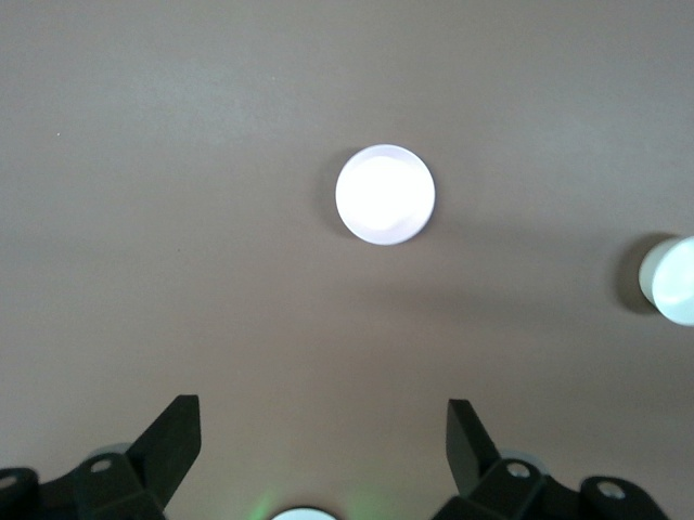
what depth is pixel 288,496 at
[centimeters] Roughly 65.7 centimeters.
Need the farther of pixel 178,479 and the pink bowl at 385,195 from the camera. The pink bowl at 385,195.
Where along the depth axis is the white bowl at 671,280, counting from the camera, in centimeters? Roughly 53.1 centimeters.
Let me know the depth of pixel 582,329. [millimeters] Roughly 589 millimeters.
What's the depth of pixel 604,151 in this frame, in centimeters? Roughly 53.7 centimeters.
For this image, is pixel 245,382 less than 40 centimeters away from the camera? No.
